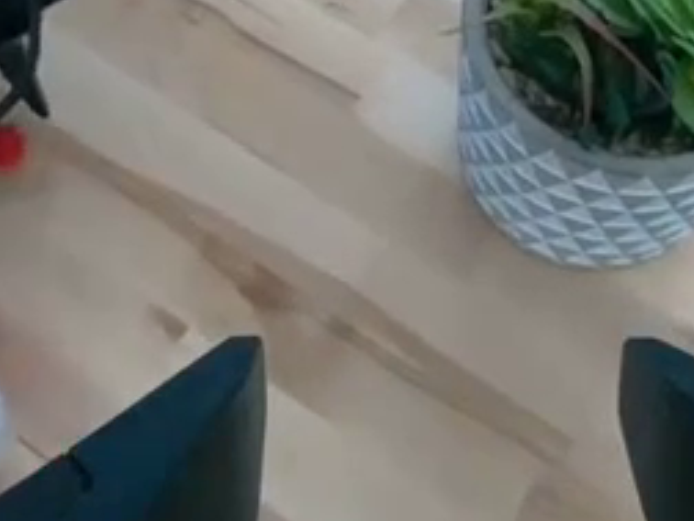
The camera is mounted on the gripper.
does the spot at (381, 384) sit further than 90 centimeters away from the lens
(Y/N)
N
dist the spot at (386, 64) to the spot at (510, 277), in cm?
approx. 13.0 centimeters
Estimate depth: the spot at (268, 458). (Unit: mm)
approx. 413 millimeters
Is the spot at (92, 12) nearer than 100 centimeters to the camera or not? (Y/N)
Y
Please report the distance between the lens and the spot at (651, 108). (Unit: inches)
approx. 11.7 inches
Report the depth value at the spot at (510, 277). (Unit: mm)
approx. 428 millimeters
